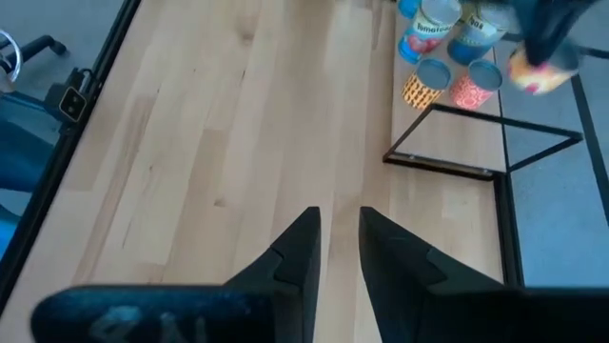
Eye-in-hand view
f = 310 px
Is it the case that pixel (421, 47) lies farther from the camera than pixel (31, 226)? Yes or no? Answer: yes
Distance of pixel (79, 61) relative to pixel (177, 198)? Answer: about 55.6 inches
Find the distance between pixel (354, 132) and the camera. Answer: about 22.1 inches
Judging from the image, how far is pixel (354, 132) from pixel (421, 47)? Answer: about 7.4 inches
Give the depth of pixel (177, 198) relative to the camera. Answer: about 19.0 inches
What's nearer the camera in this picture, pixel (160, 14) or pixel (346, 283)? Answer: pixel (346, 283)
